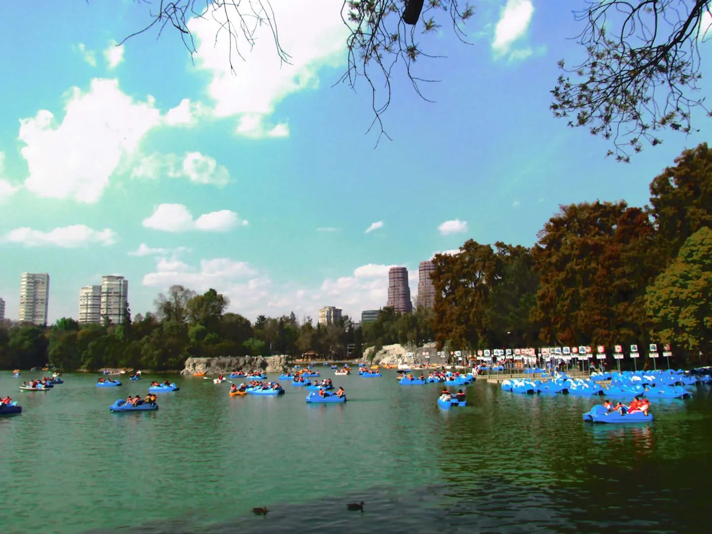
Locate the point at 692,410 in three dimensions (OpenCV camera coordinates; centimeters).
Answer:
(1868, 797, 3147)

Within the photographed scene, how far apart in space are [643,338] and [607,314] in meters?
3.84

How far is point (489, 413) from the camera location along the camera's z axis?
33.9 meters

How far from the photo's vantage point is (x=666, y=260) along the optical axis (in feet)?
150

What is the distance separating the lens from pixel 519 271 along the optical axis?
7981 cm

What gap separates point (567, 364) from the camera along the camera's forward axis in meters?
58.3

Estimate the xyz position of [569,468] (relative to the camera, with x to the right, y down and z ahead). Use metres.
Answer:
(6.91, 6.53, 18.31)

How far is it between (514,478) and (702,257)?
3057 centimetres

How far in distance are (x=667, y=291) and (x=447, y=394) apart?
17971mm

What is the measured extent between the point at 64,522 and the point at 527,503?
11719mm

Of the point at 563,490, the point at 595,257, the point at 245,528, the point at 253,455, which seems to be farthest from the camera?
the point at 595,257

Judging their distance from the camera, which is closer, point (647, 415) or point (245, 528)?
point (245, 528)

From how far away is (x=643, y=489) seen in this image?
15562mm

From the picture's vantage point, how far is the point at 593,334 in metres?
51.8

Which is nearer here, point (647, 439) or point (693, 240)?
point (647, 439)

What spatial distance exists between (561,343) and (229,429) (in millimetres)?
37739

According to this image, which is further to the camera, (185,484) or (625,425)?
(625,425)

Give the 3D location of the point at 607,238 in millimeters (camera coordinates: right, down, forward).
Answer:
(23427, -2695, 52812)

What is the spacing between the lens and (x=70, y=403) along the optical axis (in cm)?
4706

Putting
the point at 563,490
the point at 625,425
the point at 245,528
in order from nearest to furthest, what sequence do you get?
the point at 245,528 < the point at 563,490 < the point at 625,425

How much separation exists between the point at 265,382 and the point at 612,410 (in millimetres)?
42522

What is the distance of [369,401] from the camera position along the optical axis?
45.8 metres

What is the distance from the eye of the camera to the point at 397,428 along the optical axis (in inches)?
1147
